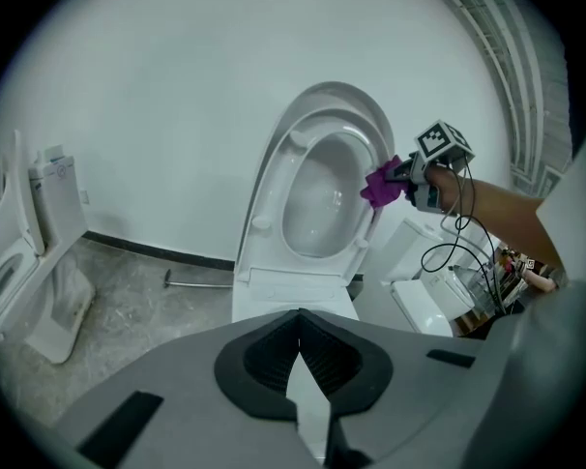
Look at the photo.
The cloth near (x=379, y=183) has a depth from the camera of 32 centimetres.
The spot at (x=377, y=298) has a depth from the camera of 69 centimetres.
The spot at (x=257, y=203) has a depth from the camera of 32 centimetres.
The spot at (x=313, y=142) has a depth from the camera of 28 centimetres.
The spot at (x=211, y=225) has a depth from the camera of 74 centimetres.
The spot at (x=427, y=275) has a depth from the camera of 114 centimetres.
